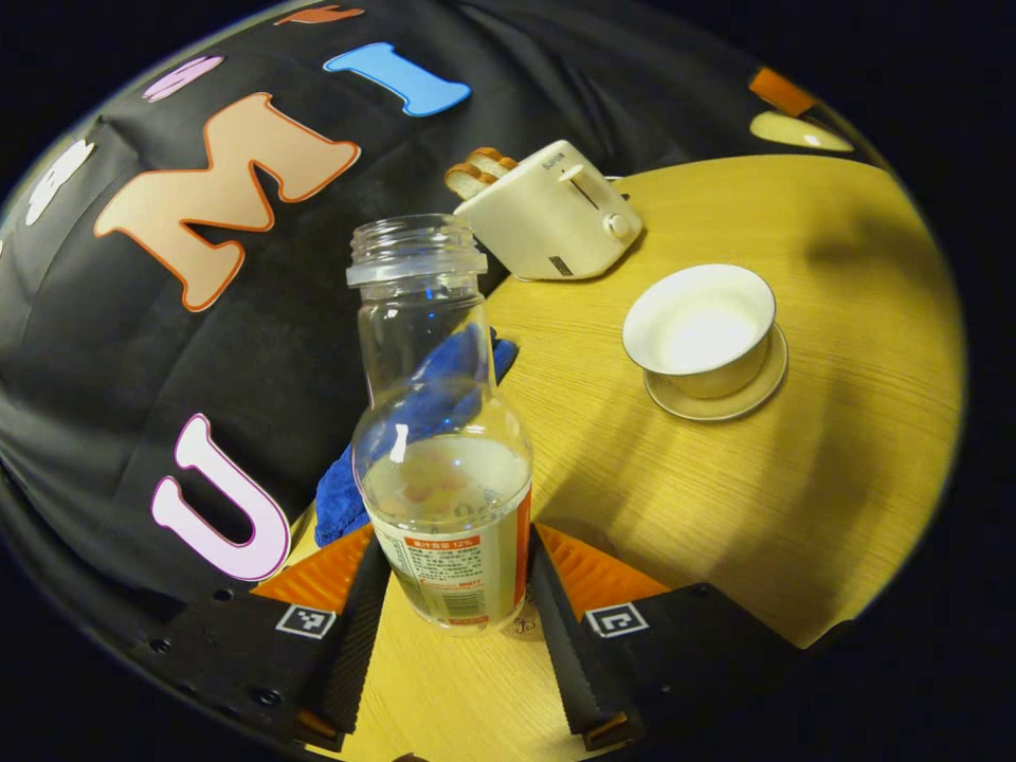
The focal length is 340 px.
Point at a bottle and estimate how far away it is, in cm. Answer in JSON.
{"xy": [442, 456], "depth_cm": 8.8}
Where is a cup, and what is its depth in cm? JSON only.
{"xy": [701, 319], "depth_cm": 17.0}
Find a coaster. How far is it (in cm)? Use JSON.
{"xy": [720, 409], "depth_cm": 14.4}
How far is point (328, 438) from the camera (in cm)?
51.3
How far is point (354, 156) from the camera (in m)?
0.383
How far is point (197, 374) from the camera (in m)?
0.392
